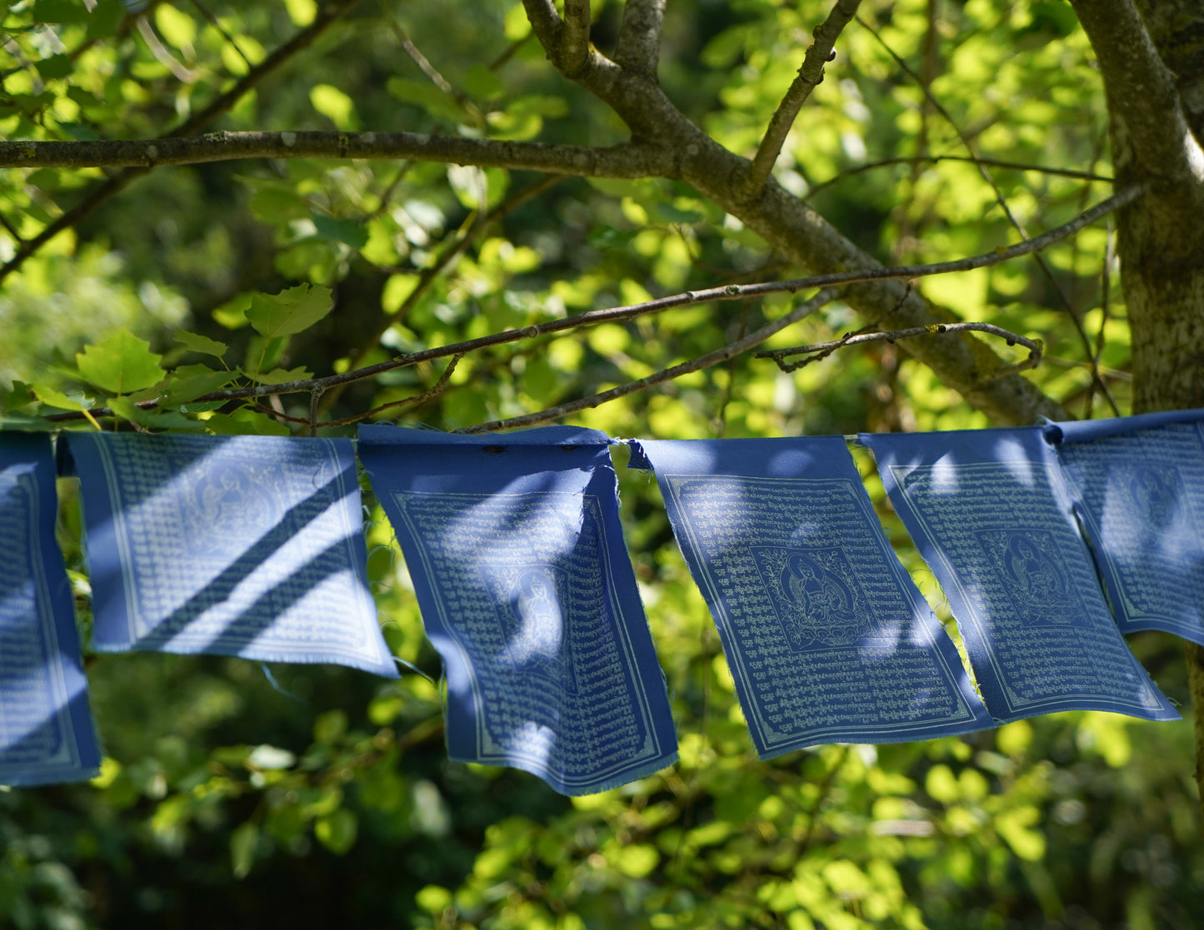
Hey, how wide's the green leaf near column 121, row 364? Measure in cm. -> ~5.0cm
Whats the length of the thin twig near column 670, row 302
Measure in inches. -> ~30.2in
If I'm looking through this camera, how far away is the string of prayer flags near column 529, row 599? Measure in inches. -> ~33.3in
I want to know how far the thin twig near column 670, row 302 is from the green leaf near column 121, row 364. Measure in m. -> ~0.355m
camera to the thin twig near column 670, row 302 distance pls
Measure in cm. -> ~90.3cm
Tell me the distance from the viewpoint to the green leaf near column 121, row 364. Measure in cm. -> ~77.9cm
